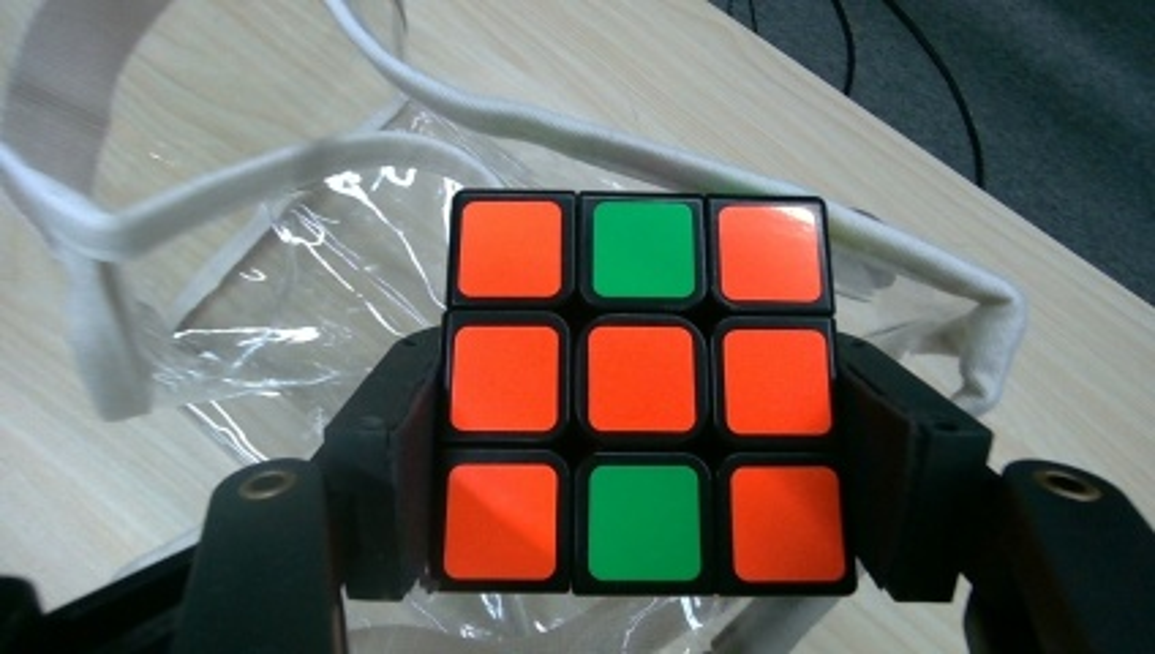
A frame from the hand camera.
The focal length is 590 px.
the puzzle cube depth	8.1 cm
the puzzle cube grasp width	5.4 cm
